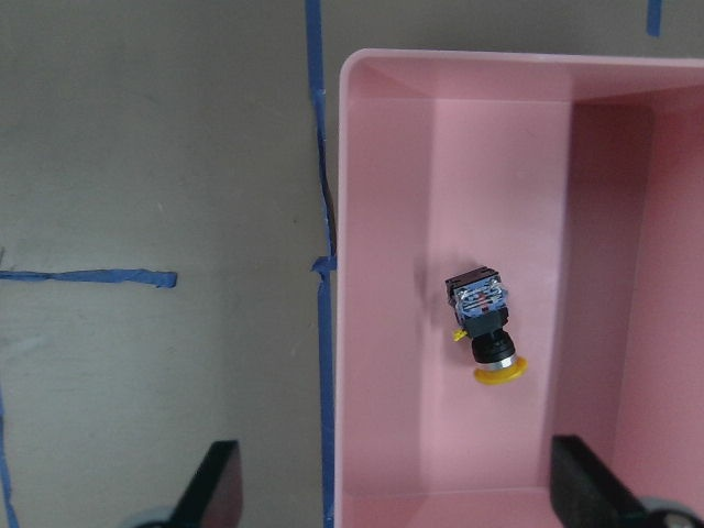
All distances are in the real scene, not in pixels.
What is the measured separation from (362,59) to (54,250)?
248 millimetres

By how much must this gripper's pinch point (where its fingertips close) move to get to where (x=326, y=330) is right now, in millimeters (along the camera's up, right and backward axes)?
(10, -32, -213)

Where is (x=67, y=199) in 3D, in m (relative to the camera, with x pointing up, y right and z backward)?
(0.045, -0.192, -0.343)

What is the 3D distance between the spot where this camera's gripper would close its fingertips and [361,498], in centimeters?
26.9

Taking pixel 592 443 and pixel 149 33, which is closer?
pixel 149 33

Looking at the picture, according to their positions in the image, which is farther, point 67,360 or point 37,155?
point 67,360

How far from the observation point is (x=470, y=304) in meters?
0.348

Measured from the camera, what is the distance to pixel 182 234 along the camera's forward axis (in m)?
0.353

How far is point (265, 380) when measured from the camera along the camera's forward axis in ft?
1.237

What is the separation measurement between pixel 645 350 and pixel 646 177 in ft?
0.415

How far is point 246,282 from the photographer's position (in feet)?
1.189

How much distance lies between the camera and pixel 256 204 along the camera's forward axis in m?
0.353

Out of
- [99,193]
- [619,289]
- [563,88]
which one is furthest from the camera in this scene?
[619,289]

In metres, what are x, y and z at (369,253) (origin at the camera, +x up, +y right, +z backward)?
(0.009, 0.011, -0.364)

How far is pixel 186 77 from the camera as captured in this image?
1.096 feet

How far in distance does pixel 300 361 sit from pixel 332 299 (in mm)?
52

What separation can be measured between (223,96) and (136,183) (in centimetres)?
8.3

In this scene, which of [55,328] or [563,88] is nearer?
[563,88]

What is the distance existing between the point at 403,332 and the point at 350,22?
0.217 metres

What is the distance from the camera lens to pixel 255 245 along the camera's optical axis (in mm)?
358

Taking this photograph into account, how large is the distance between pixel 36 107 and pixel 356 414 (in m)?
0.305

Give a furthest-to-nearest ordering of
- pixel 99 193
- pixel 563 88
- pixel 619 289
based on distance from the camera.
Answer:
pixel 619 289
pixel 99 193
pixel 563 88

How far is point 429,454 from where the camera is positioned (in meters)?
0.397

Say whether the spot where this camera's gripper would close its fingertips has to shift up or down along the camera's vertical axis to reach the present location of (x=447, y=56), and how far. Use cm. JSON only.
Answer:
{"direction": "up", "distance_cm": 15.9}

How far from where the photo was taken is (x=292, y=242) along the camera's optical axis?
0.359 metres

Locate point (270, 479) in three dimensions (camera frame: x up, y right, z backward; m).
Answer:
(-0.164, -0.064, -0.392)

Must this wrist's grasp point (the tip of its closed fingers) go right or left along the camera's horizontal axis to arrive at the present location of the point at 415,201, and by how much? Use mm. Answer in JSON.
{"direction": "right", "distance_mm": 31}
